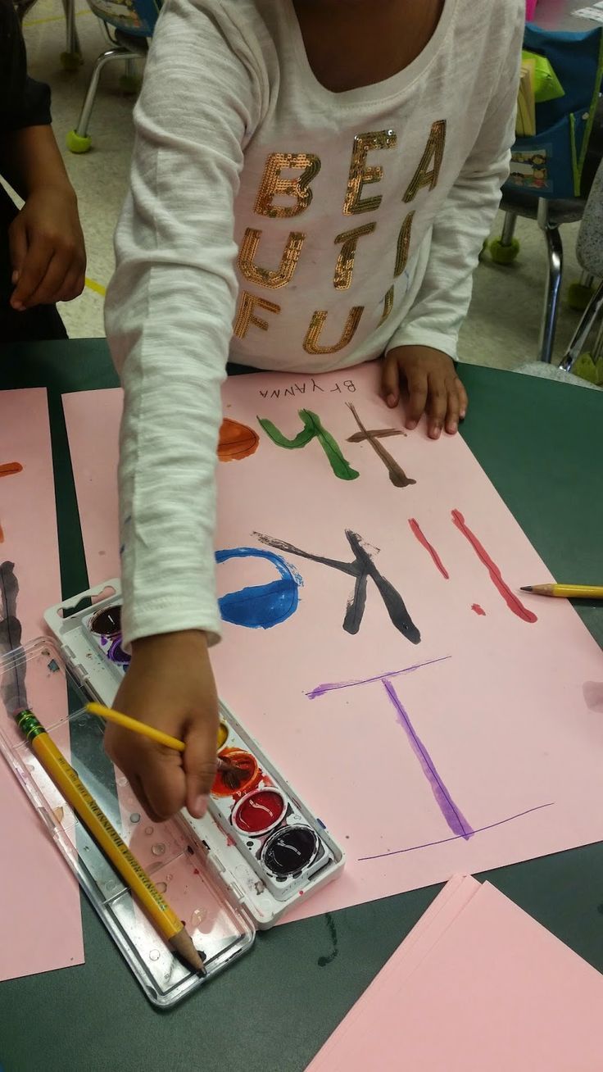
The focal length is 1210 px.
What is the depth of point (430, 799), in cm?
64.9
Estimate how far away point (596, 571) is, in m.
0.786
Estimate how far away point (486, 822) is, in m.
0.644
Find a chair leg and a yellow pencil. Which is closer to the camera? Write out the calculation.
Chair leg: pixel (550, 283), depth: about 153.2 cm
Yellow pencil: pixel (107, 839), depth: about 60.3 cm
Comparison: 60.3 < 153.2
Closer to the camera: yellow pencil
